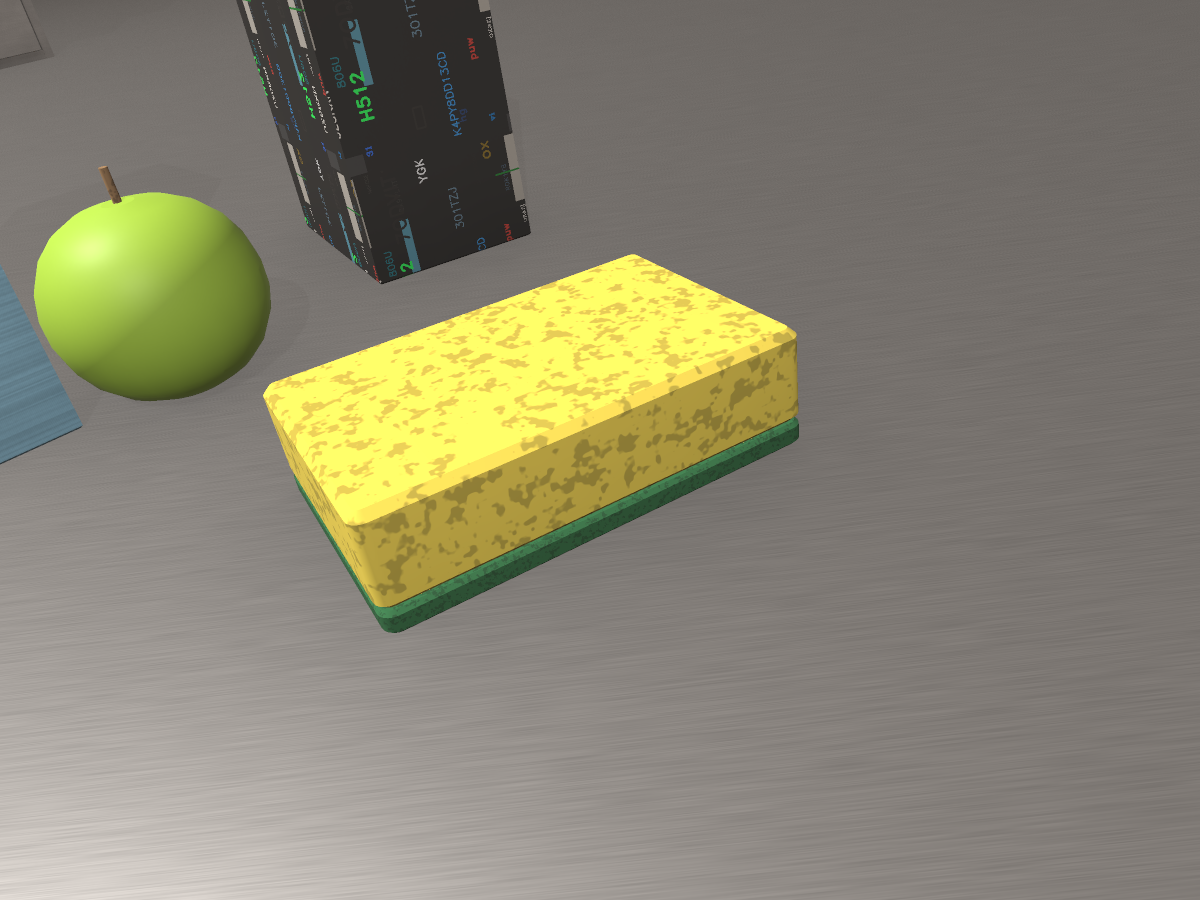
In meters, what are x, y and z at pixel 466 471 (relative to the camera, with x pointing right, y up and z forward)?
(-0.026, -0.004, 0.182)

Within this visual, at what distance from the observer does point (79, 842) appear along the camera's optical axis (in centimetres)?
15.7

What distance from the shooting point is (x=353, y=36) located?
0.311m

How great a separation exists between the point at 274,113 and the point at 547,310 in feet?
0.736

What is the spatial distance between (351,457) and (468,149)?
194mm

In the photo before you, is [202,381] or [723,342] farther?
[202,381]

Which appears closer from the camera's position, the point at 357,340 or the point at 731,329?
the point at 731,329

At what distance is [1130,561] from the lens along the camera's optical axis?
17.8cm

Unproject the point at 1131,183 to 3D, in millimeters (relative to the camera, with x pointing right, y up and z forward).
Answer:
(190, 95, 336)

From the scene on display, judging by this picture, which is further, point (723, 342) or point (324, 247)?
point (324, 247)

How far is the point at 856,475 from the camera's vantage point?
0.699 ft

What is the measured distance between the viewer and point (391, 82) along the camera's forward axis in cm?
32.4

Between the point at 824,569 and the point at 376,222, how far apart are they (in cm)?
22.5

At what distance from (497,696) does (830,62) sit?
0.497m

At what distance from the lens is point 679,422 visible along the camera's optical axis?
20.4 centimetres

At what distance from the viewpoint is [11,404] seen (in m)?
0.270

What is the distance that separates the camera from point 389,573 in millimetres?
181
